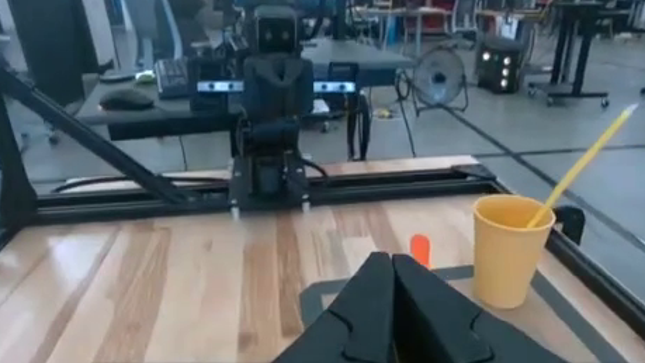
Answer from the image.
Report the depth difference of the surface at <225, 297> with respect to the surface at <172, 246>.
-4.1in.
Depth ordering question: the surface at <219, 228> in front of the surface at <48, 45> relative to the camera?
Yes.
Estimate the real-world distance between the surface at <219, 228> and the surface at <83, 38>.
147.3in.
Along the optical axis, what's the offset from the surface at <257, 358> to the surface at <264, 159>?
10.4in.
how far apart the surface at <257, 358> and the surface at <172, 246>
9.8in.
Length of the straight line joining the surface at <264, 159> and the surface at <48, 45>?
134.9in.
